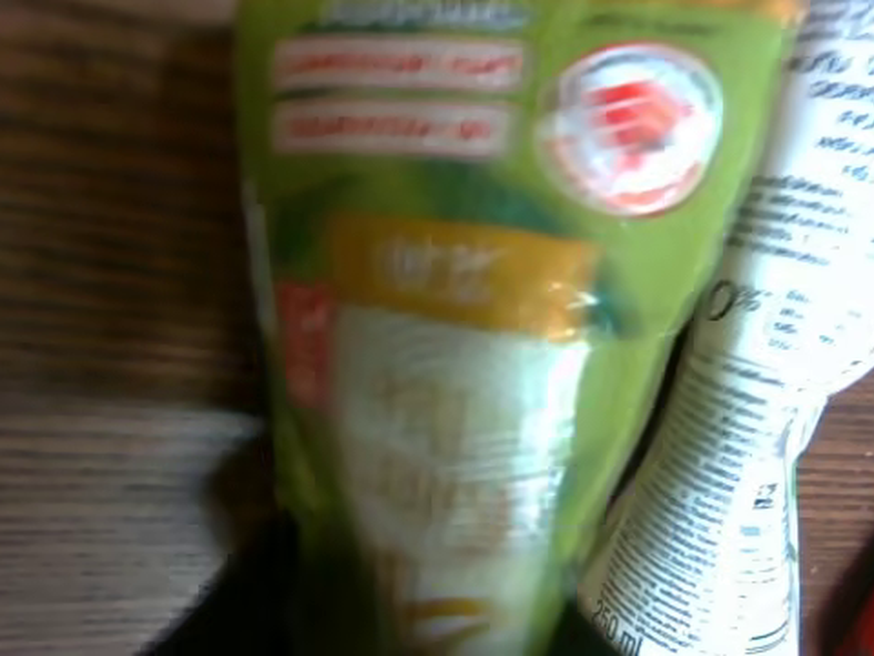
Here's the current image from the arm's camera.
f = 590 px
- To reach the green packet located at (505, 144), does the long packet located at (836, 276) need to go left or right, judging by the image?
= left
- Considering only vertical motion in the image, which direction moves the gripper away from the long packet located at (836, 276)?
= down
